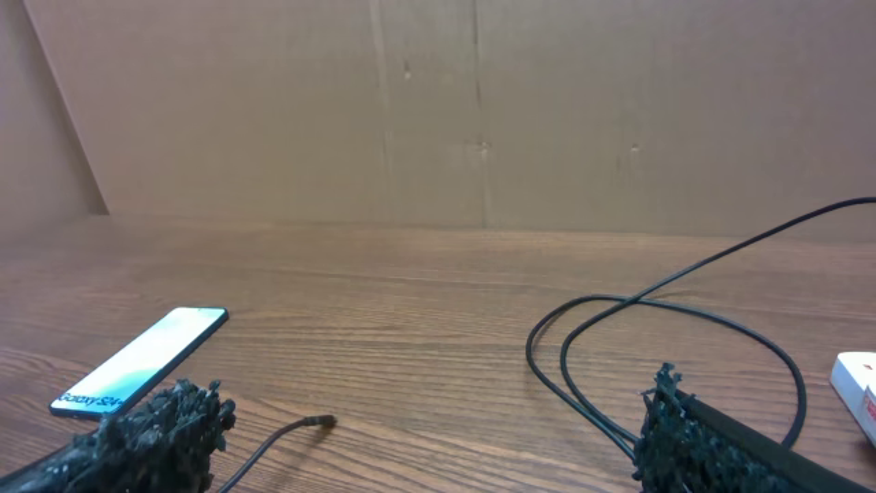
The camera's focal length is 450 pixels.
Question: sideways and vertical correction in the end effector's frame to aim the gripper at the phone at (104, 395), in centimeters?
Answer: 29.5 left, then 21.3 down

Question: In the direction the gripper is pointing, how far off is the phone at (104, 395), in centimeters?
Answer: 22.7

